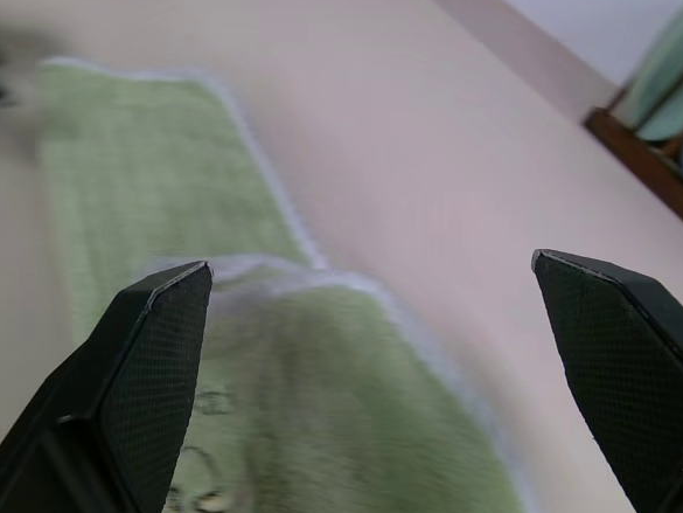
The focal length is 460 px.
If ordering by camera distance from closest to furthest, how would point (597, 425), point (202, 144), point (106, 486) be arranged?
1. point (106, 486)
2. point (597, 425)
3. point (202, 144)

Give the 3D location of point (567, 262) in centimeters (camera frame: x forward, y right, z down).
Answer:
(9.2, 4.5, 0.1)

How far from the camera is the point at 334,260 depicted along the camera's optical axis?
0.749 ft

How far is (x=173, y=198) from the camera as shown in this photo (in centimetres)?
22.4

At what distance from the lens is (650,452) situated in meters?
0.068

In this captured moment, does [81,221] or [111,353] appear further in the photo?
[81,221]

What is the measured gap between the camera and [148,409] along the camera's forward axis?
0.224 ft

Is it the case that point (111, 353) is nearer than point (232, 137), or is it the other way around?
point (111, 353)

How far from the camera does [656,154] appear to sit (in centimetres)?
41.6

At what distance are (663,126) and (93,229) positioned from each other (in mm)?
461

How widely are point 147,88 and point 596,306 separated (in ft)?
0.919

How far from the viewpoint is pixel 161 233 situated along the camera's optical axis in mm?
208

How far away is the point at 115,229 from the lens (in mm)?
202

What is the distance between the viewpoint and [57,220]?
19.7 centimetres

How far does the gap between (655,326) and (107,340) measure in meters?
0.079

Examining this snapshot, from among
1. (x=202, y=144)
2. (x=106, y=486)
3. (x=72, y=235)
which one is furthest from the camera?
(x=202, y=144)

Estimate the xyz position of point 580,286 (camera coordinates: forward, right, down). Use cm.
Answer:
(8.7, 4.5, 0.6)

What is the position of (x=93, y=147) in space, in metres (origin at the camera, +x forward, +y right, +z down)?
(0.232, -0.128, -0.056)

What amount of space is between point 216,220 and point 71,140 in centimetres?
8.9

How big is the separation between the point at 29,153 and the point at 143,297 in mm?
196

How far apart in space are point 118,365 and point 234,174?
20.0cm

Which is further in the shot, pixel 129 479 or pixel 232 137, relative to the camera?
pixel 232 137

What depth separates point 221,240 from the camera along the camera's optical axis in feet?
0.705
